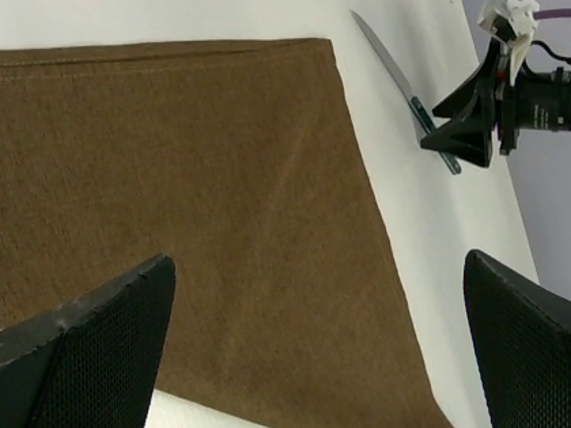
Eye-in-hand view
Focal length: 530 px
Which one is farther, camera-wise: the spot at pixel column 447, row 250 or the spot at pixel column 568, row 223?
Looks like the spot at pixel column 568, row 223.
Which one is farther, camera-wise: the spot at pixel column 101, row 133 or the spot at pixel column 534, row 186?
Looks like the spot at pixel column 534, row 186.
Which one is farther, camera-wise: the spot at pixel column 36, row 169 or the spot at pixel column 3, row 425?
Looks like the spot at pixel column 36, row 169.
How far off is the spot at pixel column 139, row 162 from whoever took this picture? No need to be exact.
It's about 14 inches away.
